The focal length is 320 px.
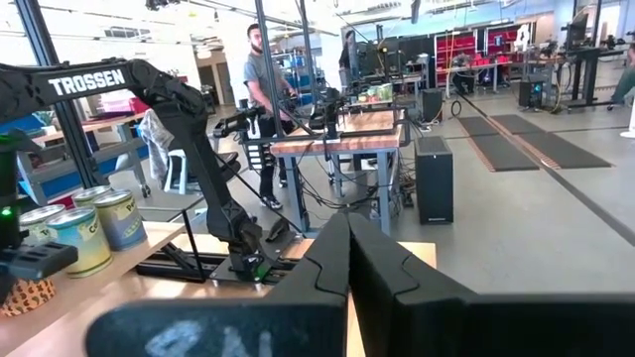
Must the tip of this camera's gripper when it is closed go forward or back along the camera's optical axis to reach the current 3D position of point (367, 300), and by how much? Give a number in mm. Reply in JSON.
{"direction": "back", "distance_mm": 30}

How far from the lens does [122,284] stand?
756mm

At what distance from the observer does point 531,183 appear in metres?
3.077

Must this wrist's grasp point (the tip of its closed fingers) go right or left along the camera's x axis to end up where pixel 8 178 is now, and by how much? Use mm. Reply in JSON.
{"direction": "left", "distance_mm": 357}

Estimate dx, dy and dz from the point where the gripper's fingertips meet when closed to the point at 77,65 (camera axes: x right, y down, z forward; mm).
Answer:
(-324, -161, 305)

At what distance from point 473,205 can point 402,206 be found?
0.603 metres

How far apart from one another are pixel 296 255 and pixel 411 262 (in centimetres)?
73.5

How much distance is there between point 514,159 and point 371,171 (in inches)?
73.15

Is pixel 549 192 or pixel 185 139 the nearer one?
pixel 185 139

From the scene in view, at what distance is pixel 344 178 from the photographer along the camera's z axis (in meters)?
2.893

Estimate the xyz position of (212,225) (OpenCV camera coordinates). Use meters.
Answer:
(-0.217, 0.103, 0.660)

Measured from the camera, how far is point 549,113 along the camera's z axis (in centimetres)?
505.5

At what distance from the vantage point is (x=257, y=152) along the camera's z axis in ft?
6.771

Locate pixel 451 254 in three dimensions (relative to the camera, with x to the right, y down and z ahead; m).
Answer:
(0.894, 0.530, 2.147)

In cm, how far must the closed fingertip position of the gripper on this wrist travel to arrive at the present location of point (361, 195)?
266.7

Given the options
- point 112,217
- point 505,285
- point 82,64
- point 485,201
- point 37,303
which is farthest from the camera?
point 485,201

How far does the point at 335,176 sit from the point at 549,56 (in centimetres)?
431.7

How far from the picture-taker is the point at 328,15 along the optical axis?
4.457 meters

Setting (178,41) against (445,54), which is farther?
(445,54)

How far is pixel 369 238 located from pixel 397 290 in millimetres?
24

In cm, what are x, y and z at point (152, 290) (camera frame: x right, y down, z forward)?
(-37.4, 25.8, 71.8)

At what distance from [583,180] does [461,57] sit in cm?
301.3

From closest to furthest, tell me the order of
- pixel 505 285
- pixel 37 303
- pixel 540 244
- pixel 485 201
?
pixel 37 303 < pixel 505 285 < pixel 540 244 < pixel 485 201

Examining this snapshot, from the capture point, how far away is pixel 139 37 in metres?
4.165

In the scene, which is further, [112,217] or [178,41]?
[178,41]

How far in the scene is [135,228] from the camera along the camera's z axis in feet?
1.987

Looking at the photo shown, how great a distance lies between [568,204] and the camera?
2.594 meters
